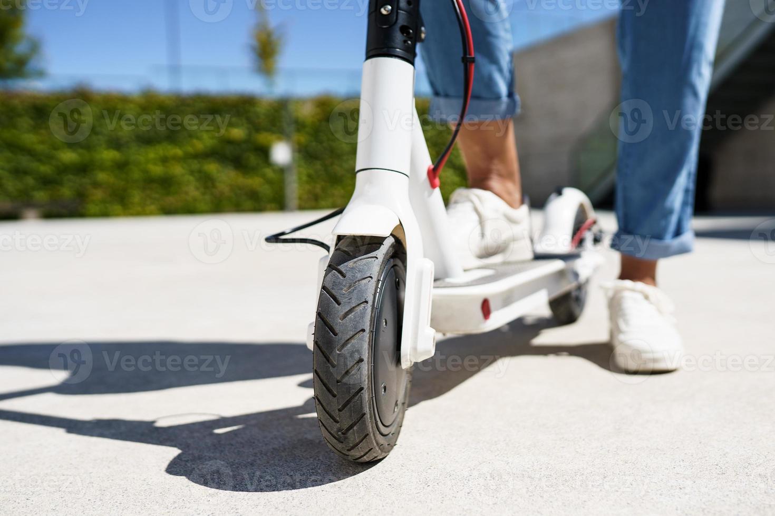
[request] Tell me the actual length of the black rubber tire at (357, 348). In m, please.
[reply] 0.223 meters
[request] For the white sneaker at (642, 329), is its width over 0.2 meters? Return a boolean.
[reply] false
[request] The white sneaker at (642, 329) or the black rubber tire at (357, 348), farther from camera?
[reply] the white sneaker
